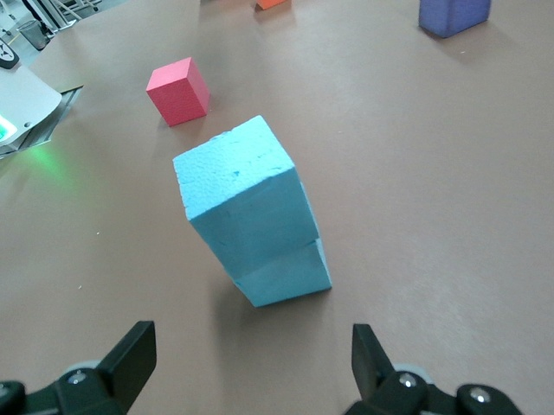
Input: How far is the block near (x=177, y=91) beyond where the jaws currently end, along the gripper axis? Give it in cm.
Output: Approximately 30.5 cm
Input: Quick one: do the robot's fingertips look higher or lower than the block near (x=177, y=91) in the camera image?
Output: Lower
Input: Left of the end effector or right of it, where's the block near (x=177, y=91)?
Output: Left
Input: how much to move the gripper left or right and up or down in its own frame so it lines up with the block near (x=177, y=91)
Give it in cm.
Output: 12.1 cm left and 18.3 cm up
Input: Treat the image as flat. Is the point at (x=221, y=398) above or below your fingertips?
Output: Below
